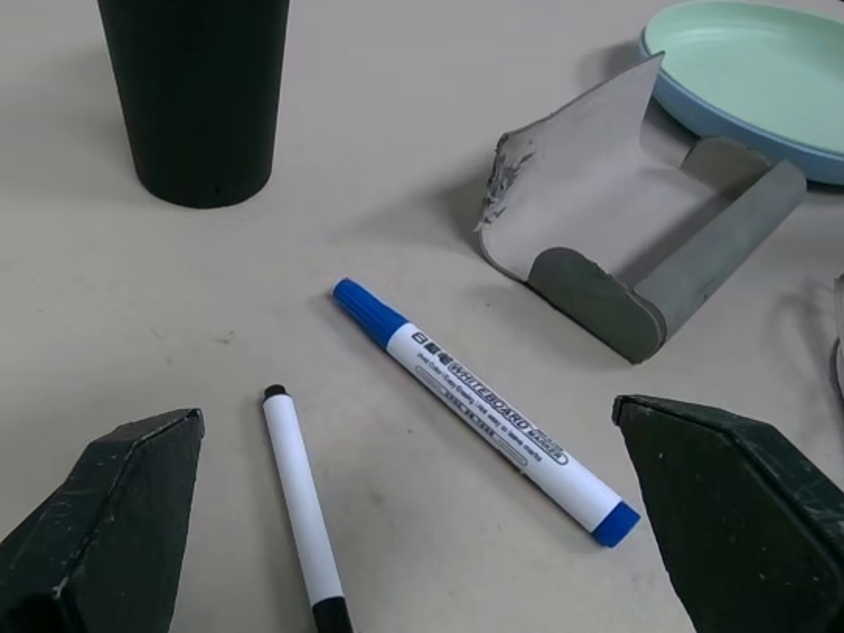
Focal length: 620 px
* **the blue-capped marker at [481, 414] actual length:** 111 mm
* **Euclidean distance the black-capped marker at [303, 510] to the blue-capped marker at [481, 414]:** 58 mm
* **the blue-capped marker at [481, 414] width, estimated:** 12 mm
